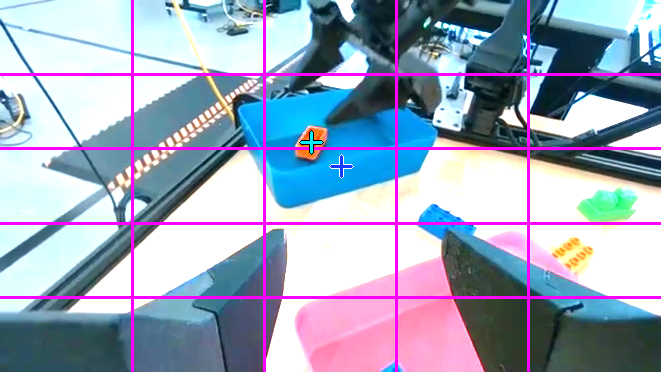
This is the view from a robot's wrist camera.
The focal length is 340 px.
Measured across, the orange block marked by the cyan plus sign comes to 4.1 centimeters.
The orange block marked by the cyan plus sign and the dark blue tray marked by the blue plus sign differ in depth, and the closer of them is the dark blue tray.
